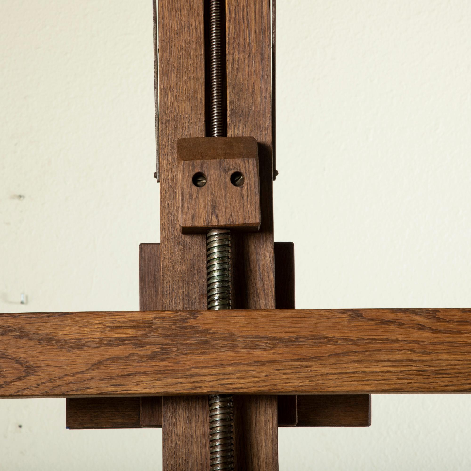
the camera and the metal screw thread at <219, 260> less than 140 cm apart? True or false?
true

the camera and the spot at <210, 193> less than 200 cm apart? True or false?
true

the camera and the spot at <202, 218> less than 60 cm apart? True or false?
false

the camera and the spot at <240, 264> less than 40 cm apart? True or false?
false

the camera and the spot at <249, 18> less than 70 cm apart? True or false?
false

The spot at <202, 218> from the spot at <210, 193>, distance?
0.025 m

